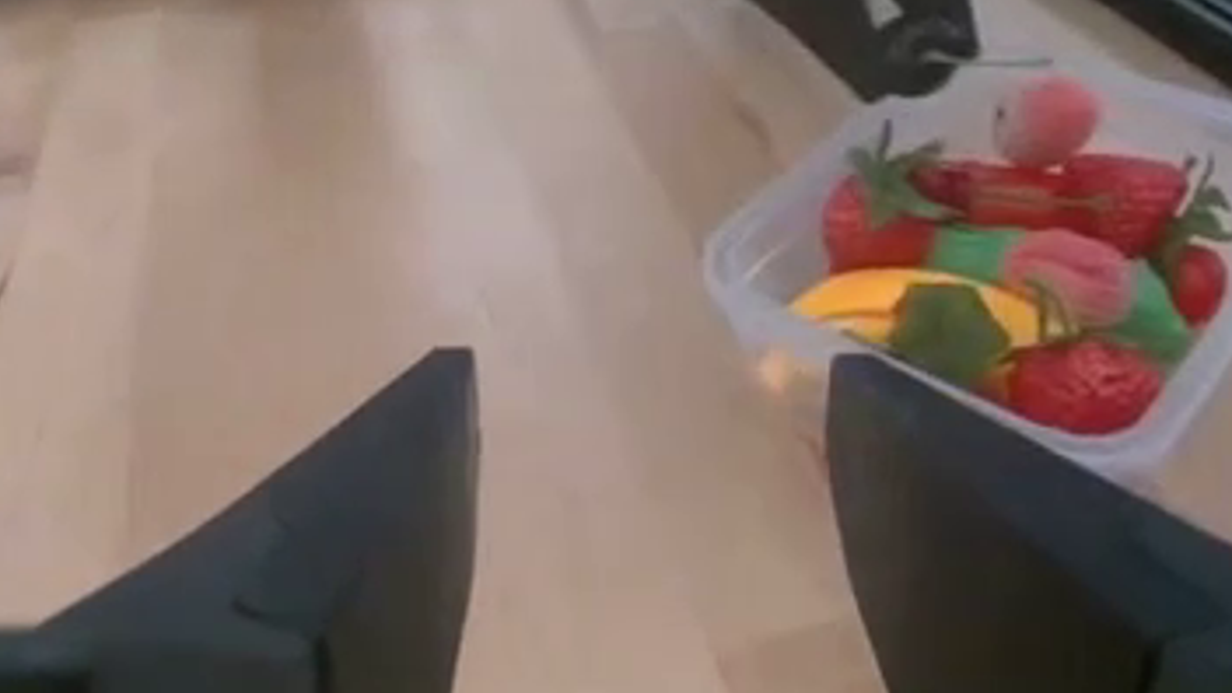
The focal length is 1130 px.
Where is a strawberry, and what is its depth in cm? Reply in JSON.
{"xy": [880, 215], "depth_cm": 32.7}
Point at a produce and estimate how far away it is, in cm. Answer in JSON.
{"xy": [1051, 106], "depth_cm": 35.4}
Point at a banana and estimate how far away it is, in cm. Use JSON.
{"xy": [855, 299], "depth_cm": 30.7}
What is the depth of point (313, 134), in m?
0.472
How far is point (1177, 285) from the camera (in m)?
0.322
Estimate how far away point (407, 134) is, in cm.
46.8
